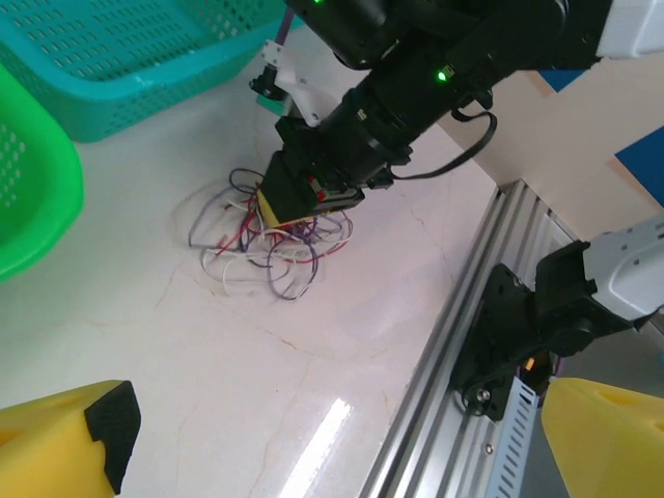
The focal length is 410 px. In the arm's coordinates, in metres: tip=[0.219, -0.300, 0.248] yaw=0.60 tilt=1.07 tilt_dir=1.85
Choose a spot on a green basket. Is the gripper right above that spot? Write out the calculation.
Green basket: pixel (31, 198)
Going straight down, the gripper lands at: (167, 459)
Error right in the image ≈ -0.113 m
Error up in the image ≈ 0.129 m
Image right, in the arm's axes = (cos(yaw), sin(yaw)) = (cos(0.60), sin(0.60)) = (0.825, 0.565)
Image up, in the arm's axes = (-sin(yaw), cos(yaw)) = (-0.565, 0.825)
Move = error right * image right + error up * image up = -0.113 * (0.825, 0.565) + 0.129 * (-0.565, 0.825) = (-0.166, 0.043) m
Target = tip + move = (0.219, -0.300) + (-0.166, 0.043) = (0.053, -0.257) m
Distance to move = sqrt((-0.166)^2 + 0.043^2) = 0.171 m
Lined up (within 0.02 m)? 0.171 >= 0.02, so no
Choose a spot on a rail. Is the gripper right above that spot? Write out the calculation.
Rail: pixel (446, 354)
Going straight down, the gripper lands at: (167, 459)
Error right in the image ≈ 0.263 m
Error up in the image ≈ 0.107 m
Image right, in the arm's axes = (cos(yaw), sin(yaw)) = (cos(0.60), sin(0.60)) = (0.825, 0.565)
Image up, in the arm's axes = (-sin(yaw), cos(yaw)) = (-0.565, 0.825)
Move = error right * image right + error up * image up = 0.263 * (0.825, 0.565) + 0.107 * (-0.565, 0.825) = (0.157, 0.237) m
Target = tip + move = (0.219, -0.300) + (0.157, 0.237) = (0.376, -0.063) m
Distance to move = sqrt(0.157^2 + 0.237^2) = 0.284 m
Lined up (within 0.02 m)? 0.284 >= 0.02, so no
